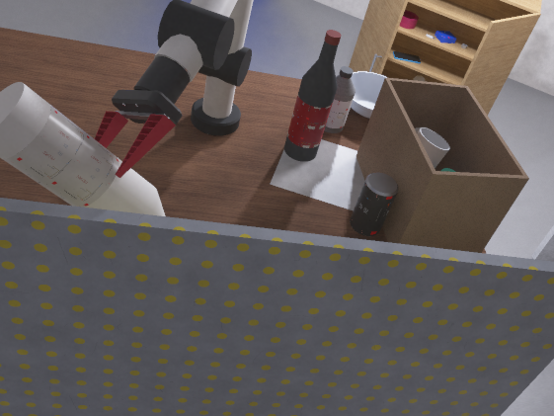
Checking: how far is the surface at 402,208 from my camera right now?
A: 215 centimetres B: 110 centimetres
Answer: B
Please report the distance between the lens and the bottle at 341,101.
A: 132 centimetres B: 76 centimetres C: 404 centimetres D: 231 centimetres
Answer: A
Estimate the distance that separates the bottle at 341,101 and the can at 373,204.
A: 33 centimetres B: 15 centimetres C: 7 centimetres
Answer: A
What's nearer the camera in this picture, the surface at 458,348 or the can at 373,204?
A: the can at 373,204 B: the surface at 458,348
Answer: B
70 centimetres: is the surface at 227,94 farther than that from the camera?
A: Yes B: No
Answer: A
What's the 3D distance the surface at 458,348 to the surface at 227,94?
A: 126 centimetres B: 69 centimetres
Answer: B
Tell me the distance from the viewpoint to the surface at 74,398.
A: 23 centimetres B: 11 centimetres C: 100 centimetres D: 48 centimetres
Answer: C
